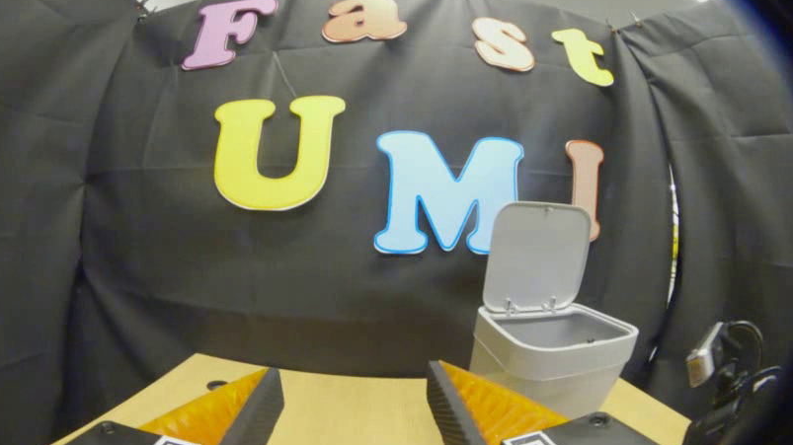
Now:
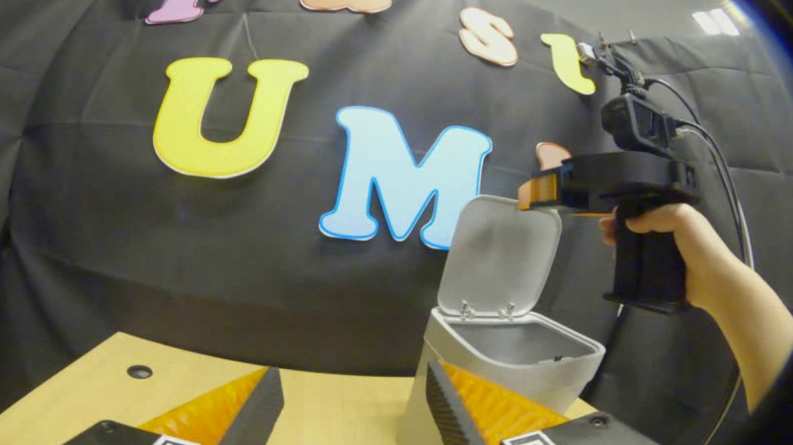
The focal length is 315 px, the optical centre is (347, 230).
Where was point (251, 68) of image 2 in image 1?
[292, 106]
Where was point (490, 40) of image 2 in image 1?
[505, 48]
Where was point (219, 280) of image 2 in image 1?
[289, 299]
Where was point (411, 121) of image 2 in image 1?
[445, 138]
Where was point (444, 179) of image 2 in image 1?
[483, 188]
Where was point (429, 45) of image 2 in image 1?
[449, 62]
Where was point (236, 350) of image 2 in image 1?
[307, 362]
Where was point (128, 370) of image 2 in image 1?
[206, 386]
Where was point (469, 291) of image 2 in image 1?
[511, 289]
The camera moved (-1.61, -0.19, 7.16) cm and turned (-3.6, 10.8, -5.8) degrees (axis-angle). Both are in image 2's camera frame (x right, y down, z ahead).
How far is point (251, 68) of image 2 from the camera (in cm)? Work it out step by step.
Same point in image 1: (292, 106)
Lens distortion: too large to triangulate
Estimated depth ≈ 62.6 cm
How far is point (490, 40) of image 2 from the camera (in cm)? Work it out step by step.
Same point in image 1: (505, 48)
Lens distortion: too large to triangulate
Estimated depth ≈ 70.4 cm
